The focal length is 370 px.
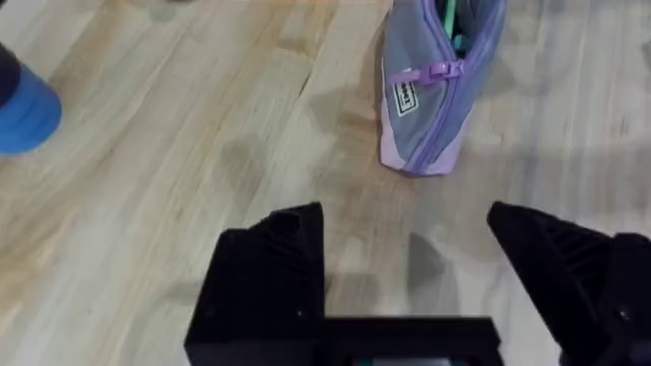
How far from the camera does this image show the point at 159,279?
31.1 centimetres

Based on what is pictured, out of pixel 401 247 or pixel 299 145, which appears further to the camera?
pixel 299 145

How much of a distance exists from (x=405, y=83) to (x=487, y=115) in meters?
0.12

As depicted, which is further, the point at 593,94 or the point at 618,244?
the point at 593,94

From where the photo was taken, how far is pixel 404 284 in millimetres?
326

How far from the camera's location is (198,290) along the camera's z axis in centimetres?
31.0

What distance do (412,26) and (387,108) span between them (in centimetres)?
7.3

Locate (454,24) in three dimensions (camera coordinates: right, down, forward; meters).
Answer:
(0.138, -0.169, 0.387)

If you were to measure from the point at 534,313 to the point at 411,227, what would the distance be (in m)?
0.13

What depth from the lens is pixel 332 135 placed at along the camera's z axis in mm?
366

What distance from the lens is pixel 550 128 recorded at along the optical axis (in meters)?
0.39

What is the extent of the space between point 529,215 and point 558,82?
1.044 feet

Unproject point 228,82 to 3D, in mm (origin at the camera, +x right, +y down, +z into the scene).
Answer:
(-95, -105, 374)

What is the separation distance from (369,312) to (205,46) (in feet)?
1.01

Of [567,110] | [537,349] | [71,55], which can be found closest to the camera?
[537,349]

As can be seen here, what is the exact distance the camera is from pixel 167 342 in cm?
29.6

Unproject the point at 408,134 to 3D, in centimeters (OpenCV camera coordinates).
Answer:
(7.4, -4.5, 32.0)

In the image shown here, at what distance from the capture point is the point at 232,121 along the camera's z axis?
36.2 cm

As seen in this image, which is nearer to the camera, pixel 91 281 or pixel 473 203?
pixel 91 281

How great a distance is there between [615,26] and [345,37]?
334mm

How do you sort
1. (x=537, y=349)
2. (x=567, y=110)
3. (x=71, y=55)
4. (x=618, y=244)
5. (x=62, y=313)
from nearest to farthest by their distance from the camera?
1. (x=618, y=244)
2. (x=62, y=313)
3. (x=537, y=349)
4. (x=71, y=55)
5. (x=567, y=110)

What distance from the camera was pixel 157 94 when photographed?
0.36m

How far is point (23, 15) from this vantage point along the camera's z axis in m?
0.38
